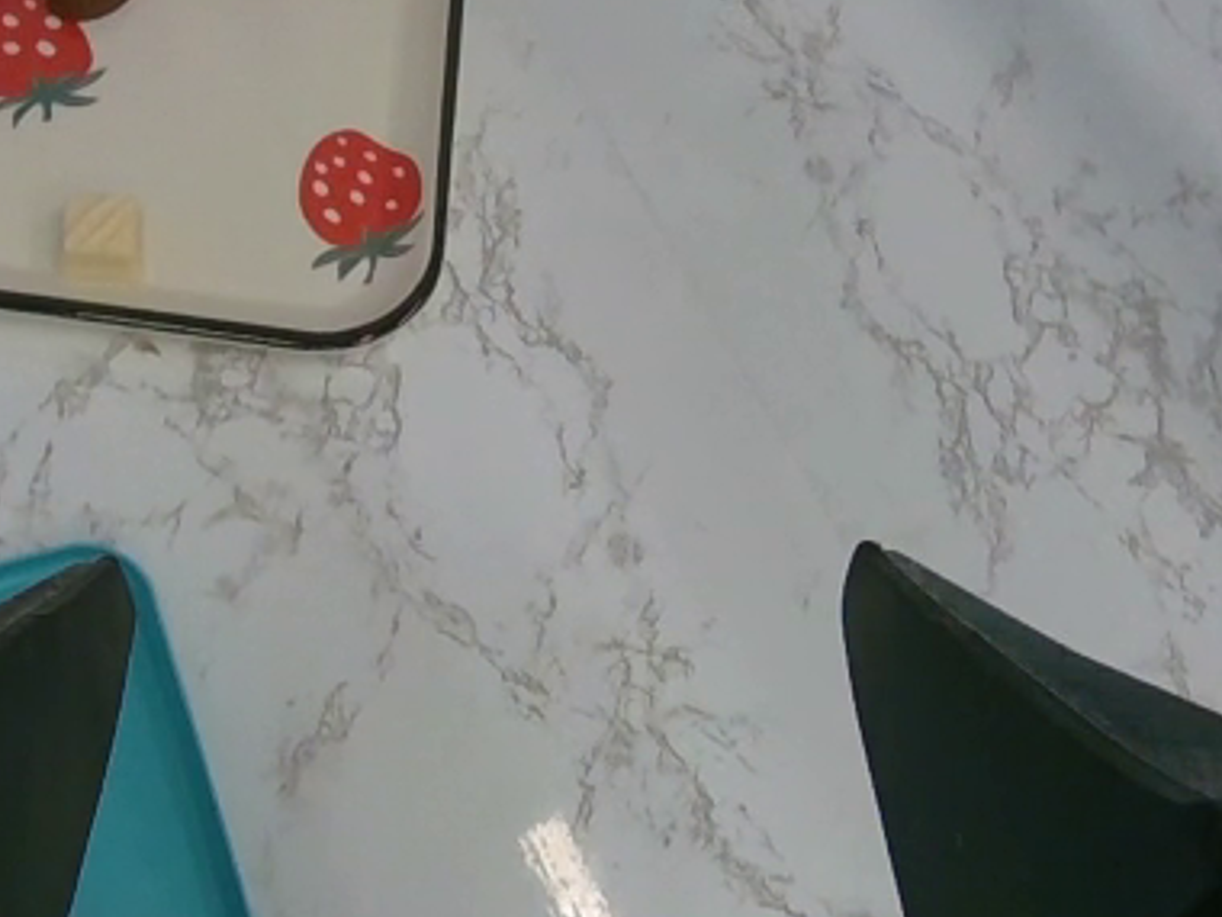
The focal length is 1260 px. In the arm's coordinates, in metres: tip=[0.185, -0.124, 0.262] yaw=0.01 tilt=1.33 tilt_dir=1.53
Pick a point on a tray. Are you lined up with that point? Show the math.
Tray: at (271, 69)
Where the gripper would land, going straight down: (316, 853)
Error right in the image: about -0.035 m
Error up in the image: about 0.282 m
Image right, in the arm's axes = (cos(yaw), sin(yaw)) = (cos(0.01), sin(0.01)) = (1.000, 0.010)
Image up, in the arm's axes = (-sin(yaw), cos(yaw)) = (-0.010, 1.000)
Move = error right * image right + error up * image up = -0.035 * (1.000, 0.010) + 0.282 * (-0.010, 1.000) = (-0.038, 0.282) m
Goal = tip + move = (0.185, -0.124) + (-0.038, 0.282) = (0.147, 0.158) m
Length of the move = sqrt((-0.038)^2 + 0.282^2) = 0.285 m
Lined up (within 0.02 m)? 0.285 >= 0.02, so no
